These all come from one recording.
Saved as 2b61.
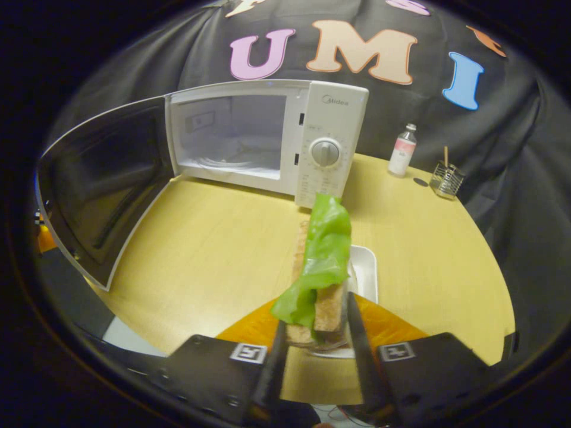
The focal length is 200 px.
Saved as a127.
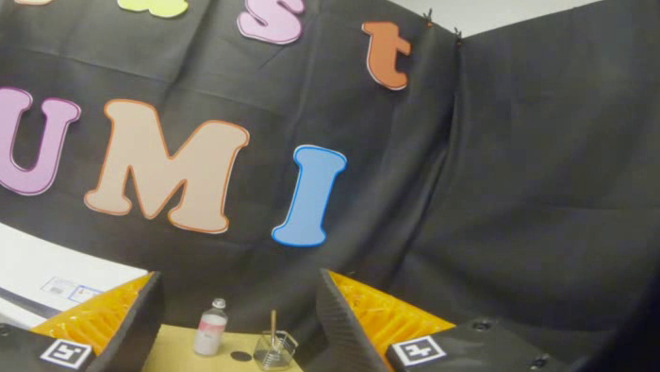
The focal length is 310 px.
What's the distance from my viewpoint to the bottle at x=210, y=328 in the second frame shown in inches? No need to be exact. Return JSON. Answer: {"result_in": 24}
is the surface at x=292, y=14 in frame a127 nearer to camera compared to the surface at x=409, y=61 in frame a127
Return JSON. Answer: {"result": true}
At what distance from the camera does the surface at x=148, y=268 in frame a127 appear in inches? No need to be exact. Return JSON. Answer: {"result_in": 26}
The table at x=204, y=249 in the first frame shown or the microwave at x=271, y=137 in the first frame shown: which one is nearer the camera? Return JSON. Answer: {"result": "table"}
